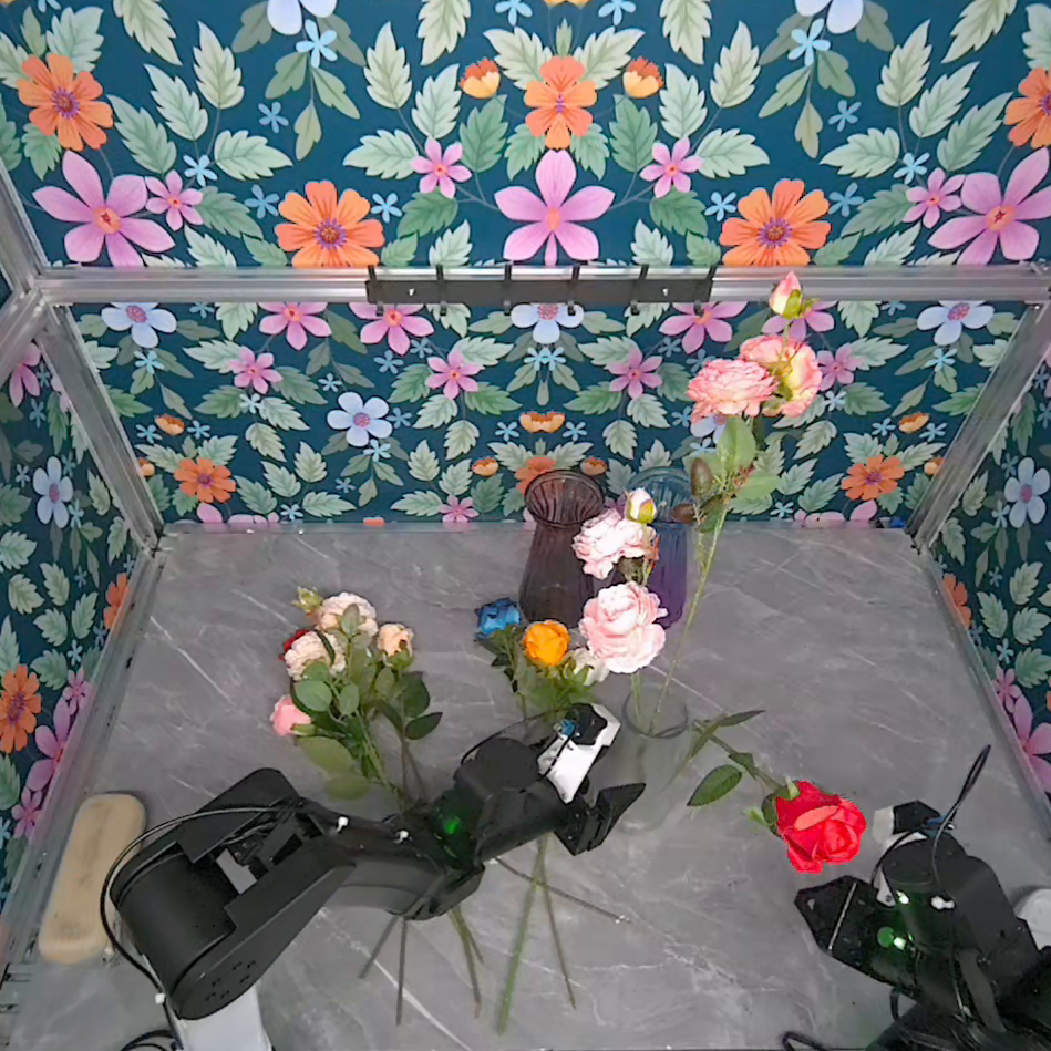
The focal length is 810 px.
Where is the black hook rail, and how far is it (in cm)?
(442, 290), 93.6 cm
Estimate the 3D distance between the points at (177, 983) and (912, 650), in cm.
98.1
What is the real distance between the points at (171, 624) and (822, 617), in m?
0.894
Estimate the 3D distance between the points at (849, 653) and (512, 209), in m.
0.705
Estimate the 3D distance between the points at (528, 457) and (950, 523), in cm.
63.6
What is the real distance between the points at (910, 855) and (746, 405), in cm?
36.9
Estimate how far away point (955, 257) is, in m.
0.937
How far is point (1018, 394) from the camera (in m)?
1.048
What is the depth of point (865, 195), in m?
0.882
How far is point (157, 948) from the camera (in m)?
0.469
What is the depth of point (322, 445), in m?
1.149
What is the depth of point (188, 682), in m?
1.055
